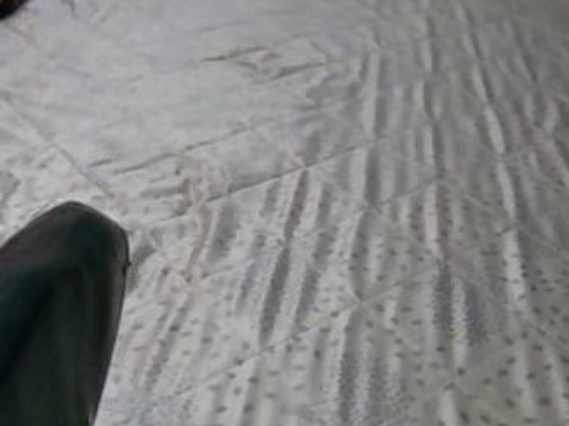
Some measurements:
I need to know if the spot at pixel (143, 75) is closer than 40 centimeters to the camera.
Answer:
No
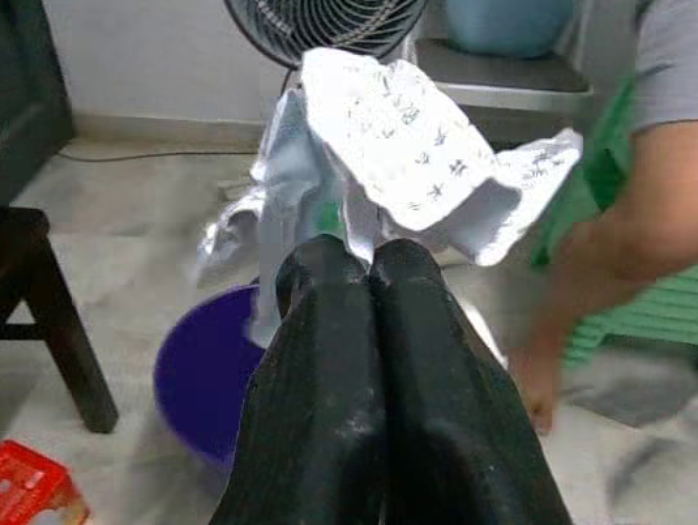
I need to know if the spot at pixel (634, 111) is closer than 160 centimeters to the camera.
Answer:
Yes
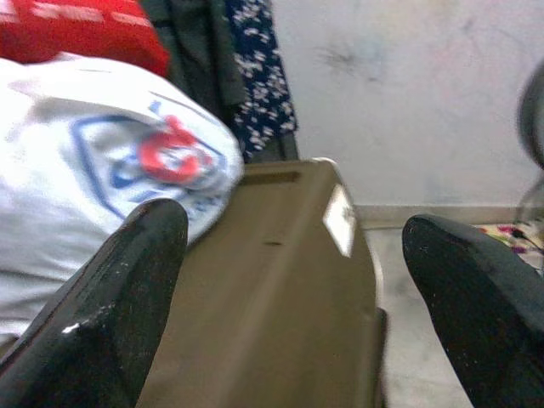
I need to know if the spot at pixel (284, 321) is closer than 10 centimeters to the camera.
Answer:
No
